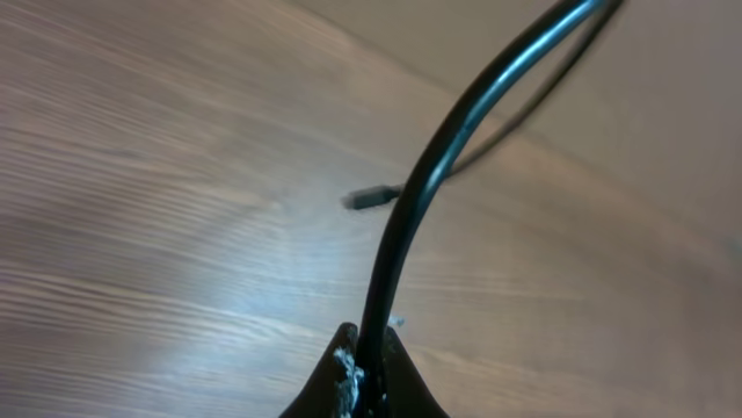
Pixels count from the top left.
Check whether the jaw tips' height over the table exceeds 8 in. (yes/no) Yes.
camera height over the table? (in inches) 16.1
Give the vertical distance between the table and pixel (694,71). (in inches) 8.9
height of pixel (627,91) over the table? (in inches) 6.2
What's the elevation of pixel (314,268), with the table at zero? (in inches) 0.0
